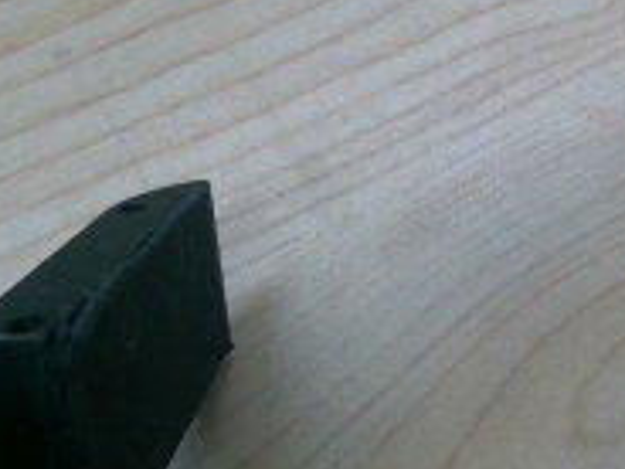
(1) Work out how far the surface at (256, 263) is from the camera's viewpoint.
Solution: 10.8 centimeters
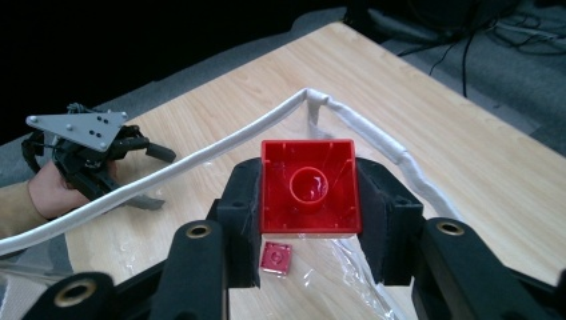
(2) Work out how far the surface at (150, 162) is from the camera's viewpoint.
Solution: 44.6 centimeters
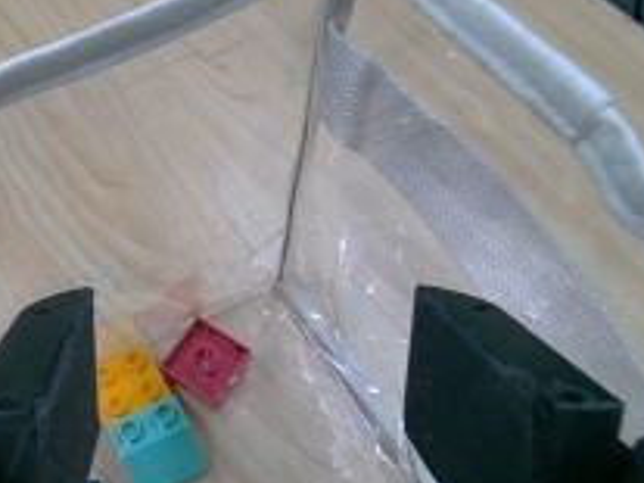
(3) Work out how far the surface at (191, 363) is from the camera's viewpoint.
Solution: 30.9 centimeters
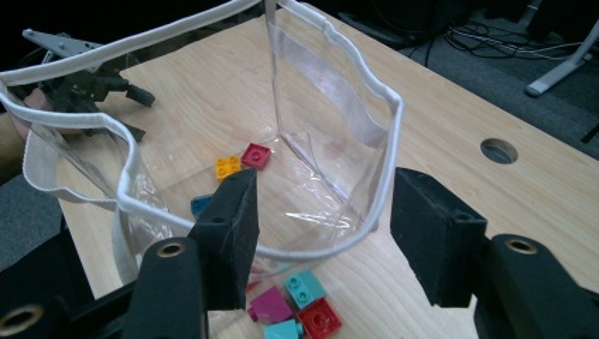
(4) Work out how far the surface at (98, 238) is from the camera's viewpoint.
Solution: 36.3 centimeters
